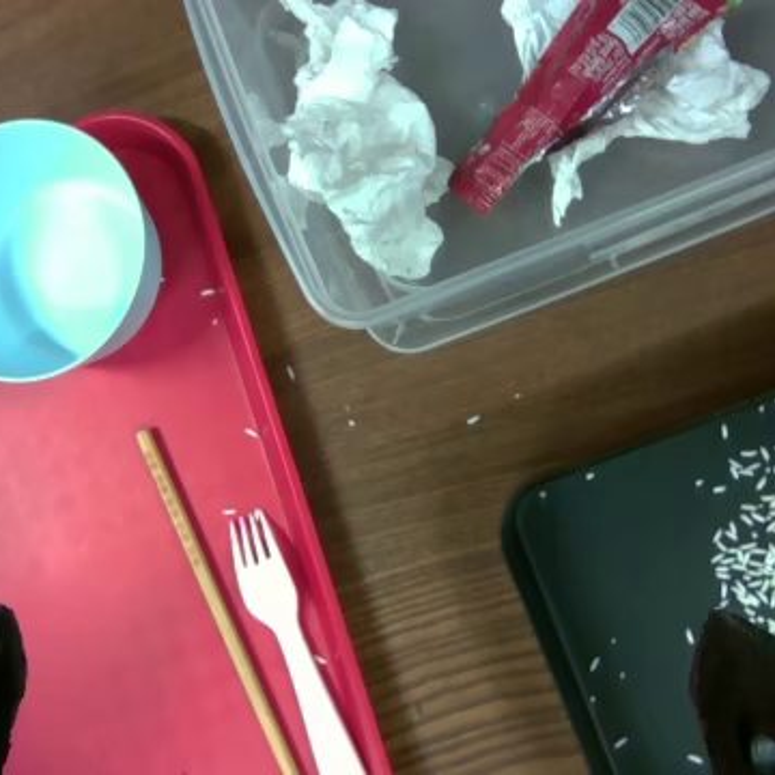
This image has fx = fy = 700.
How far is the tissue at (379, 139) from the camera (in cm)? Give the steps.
True span ≈ 6.4 cm
Opposite edges: (287, 139), (435, 139)
Span in pixels = 435 − 287 = 148 px
Depth = focal length × true span ÷ span in pixels = 700 × 6.4 ÷ 148 = 30.3 cm
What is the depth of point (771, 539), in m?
0.30
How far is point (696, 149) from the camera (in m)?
0.31
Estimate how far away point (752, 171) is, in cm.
29.6
